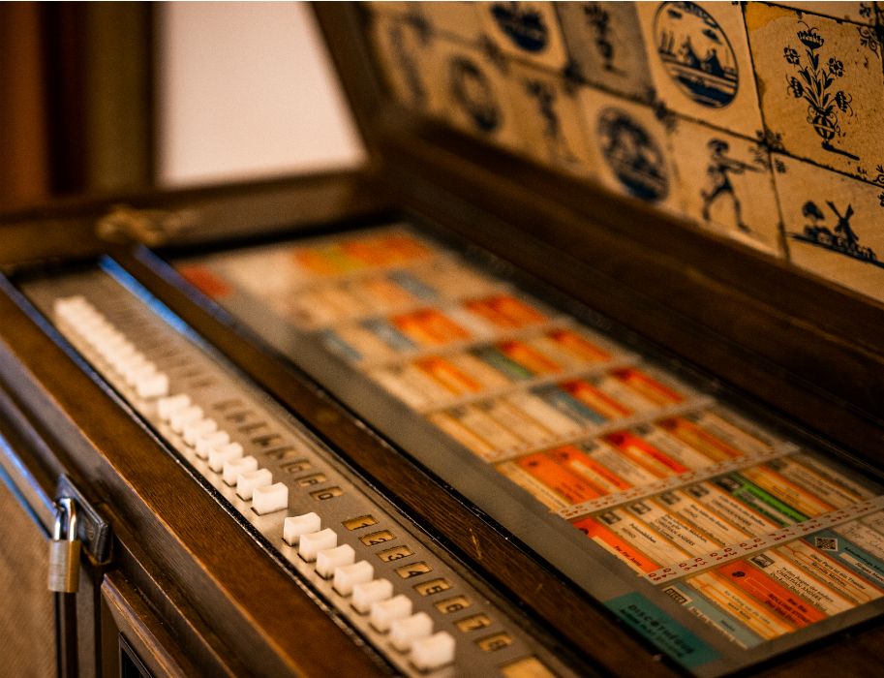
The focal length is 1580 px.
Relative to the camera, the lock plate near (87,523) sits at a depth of 1029 mm.
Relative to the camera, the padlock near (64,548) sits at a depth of 1032 mm.
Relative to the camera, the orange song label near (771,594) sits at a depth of 946 mm.
